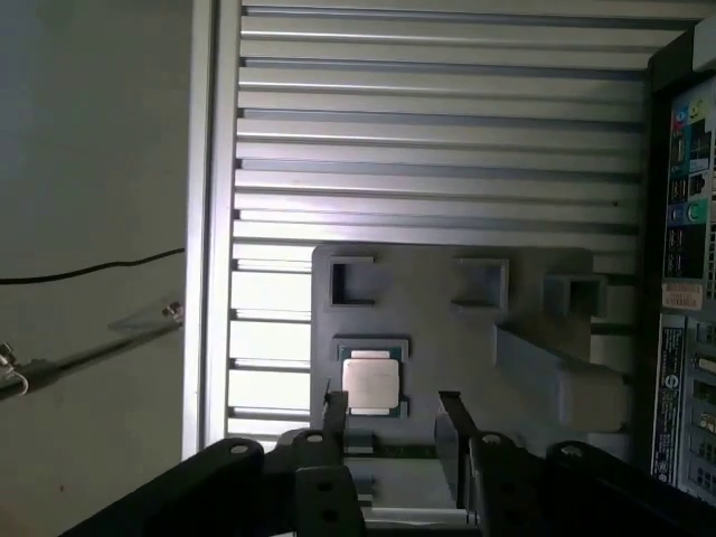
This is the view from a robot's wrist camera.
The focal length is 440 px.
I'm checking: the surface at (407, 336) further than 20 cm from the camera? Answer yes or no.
yes
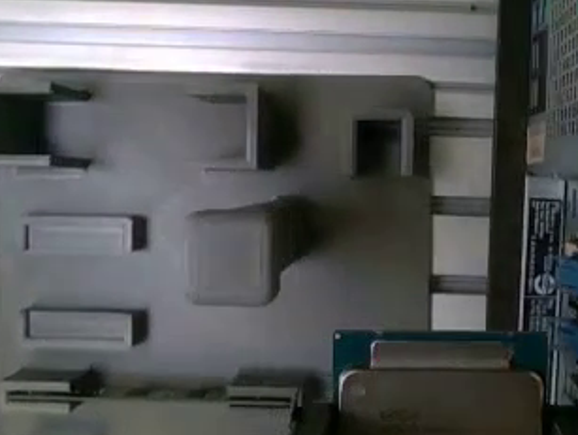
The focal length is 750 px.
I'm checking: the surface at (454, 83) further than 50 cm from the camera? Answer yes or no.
no
